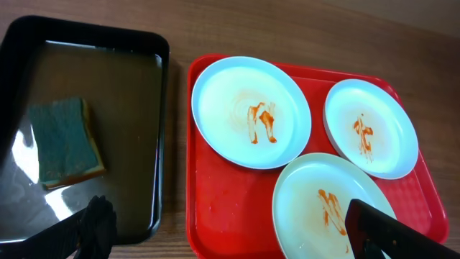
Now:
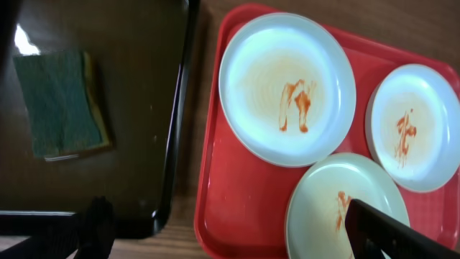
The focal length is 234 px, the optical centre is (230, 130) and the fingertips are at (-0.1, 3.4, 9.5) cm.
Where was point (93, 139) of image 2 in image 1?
[91, 163]
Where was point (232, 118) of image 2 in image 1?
[209, 138]
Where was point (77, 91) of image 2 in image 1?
[77, 127]
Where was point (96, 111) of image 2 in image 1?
[93, 142]
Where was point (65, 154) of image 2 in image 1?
[66, 178]
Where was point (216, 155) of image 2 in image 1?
[199, 170]
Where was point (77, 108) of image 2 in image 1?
[77, 139]
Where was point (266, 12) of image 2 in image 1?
[221, 58]
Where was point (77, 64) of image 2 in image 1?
[77, 106]
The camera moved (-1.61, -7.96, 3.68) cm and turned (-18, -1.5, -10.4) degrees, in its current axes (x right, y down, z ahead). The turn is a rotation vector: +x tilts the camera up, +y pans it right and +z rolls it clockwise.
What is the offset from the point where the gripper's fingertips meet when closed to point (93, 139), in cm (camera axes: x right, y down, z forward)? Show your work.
Match in image 1: (91, 163)
Lens distortion: small
Without the rotation = (91, 163) rotated by (18, 1.5, 10.4) degrees = (99, 64)
Disparity in y = 64 − 139 = -75 px
Pixels from centre = 64 − 130 = -66 px
Depth = (focal length × move down − pixels from centre × move ahead) ÷ disparity = (234 × (-7.96) − (-66) × 3.68) ÷ (-75) = (-1862.64 − (-242.88)) ÷ (-75) = -1619.76 ÷ (-75) = 21.6 cm
Right of the camera = (x − centre x) × depth ÷ focal length = (93 − 230) × 21.6 ÷ 234 = -12.6 cm
Down from the camera = (y − centre y) × depth ÷ focal length = (139 − 130) × 21.6 ÷ 234 = 0.8 cm
Offset = (right, down, depth) − fingertips = (-12.6, 0.8, 21.6) − (-0.1, 3.4, 9.5) = (-12.5, -2.6, 12.1) cm
Would the fingertips close on that exact spot? no
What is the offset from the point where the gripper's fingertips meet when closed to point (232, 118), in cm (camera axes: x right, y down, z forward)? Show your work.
Match in image 1: (209, 138)
Lens distortion: small
Without the rotation = (209, 138) rotated by (18, 1.5, 10.4) degrees = (220, 60)
Disparity in y = 60 − 118 = -58 px
Pixels from centre = 60 − 130 = -70 px
Depth = (focal length × move down − pixels from centre × move ahead) ÷ disparity = (234 × (-7.96) − (-70) × 3.68) ÷ (-58) = (-1862.64 − (-257.6)) ÷ (-58) = -1605.04 ÷ (-58) = 27.7 cm
Right of the camera = (x − centre x) × depth ÷ focal length = (232 − 230) × 27.7 ÷ 234 = 0.2 cm
Down from the camera = (y − centre y) × depth ÷ focal length = (118 − 130) × 27.7 ÷ 234 = -1.4 cm
Offset = (right, down, depth) − fingertips = (0.2, -1.4, 27.7) − (-0.1, 3.4, 9.5) = (0.3, -4.8, 18.2) cm
Would the fingertips close on that exact spot? no
